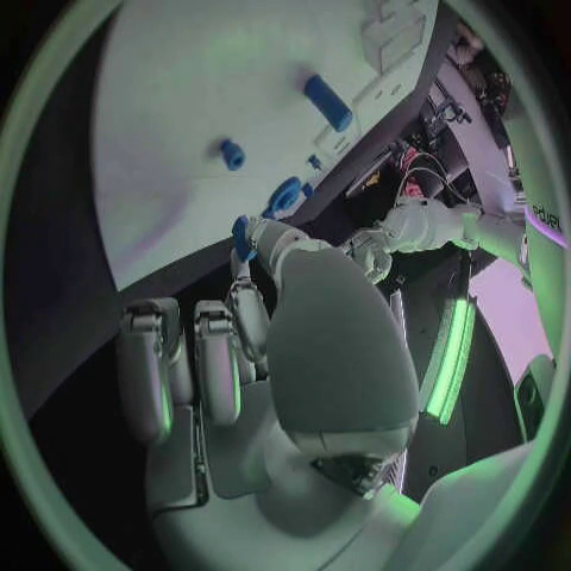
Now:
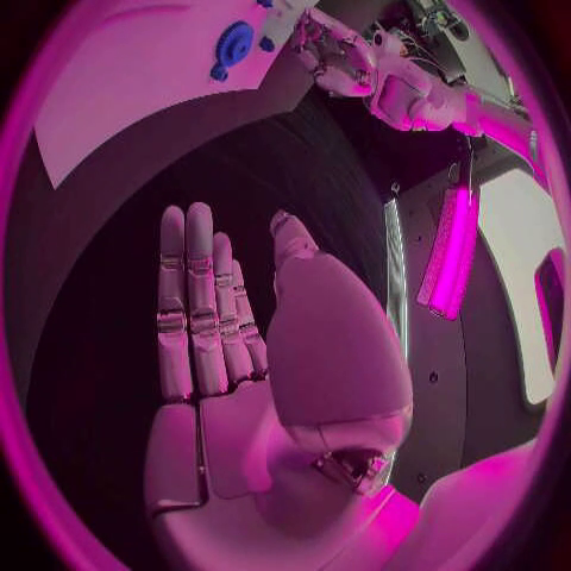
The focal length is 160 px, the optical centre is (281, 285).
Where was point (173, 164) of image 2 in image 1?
[213, 271]
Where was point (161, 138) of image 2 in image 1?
[211, 257]
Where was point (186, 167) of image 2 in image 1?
[224, 275]
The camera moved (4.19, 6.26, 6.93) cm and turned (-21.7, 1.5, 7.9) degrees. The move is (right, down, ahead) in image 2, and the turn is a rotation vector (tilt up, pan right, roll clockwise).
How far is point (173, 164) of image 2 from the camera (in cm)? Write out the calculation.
Match in image 1: (213, 271)
Lens distortion: too large to triangulate
Depth by eye ~ 24.2 cm
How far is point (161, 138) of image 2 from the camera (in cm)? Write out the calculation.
Match in image 1: (211, 257)
Lens distortion: too large to triangulate
Depth by eye ~ 16.5 cm
